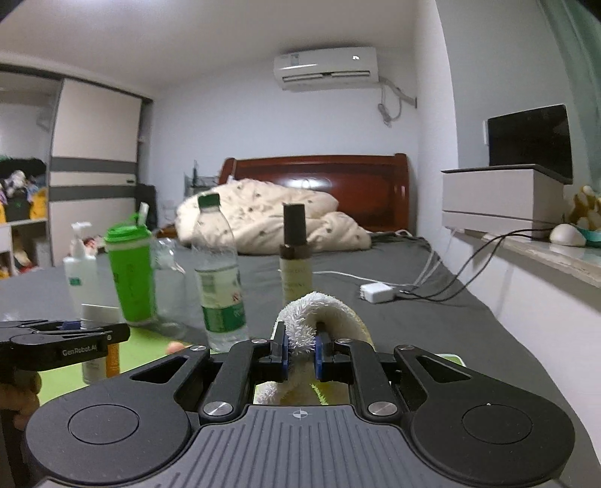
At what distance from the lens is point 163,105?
2.36 m

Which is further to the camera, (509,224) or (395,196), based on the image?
(395,196)

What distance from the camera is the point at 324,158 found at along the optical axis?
197.2 centimetres

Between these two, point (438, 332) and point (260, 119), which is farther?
point (260, 119)

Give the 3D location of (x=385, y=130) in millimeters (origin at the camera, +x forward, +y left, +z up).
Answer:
(1873, -638, 962)

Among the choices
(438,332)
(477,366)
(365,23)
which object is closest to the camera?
(477,366)

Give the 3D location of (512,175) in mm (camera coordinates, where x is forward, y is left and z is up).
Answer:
(410, -410, 164)

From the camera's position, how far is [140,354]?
1.098 feet

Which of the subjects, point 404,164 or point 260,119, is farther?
point 260,119

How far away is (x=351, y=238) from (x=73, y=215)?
7.162 feet

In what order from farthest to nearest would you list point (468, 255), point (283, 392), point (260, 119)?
point (260, 119) > point (468, 255) > point (283, 392)

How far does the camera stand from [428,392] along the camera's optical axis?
0.198ft

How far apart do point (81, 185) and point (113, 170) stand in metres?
0.40

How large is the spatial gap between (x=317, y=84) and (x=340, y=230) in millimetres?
1471

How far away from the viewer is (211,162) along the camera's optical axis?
2.31 metres

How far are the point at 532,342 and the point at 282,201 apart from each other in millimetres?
1276

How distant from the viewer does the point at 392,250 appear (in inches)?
46.32

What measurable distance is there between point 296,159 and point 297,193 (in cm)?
71.5

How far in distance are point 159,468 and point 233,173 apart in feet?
7.61

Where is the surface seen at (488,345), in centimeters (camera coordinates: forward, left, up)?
(33.6, -28.0, -12.7)

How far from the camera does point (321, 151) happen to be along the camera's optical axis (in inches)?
80.17

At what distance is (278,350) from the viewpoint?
0.10 meters

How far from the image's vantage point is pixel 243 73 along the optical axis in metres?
2.08
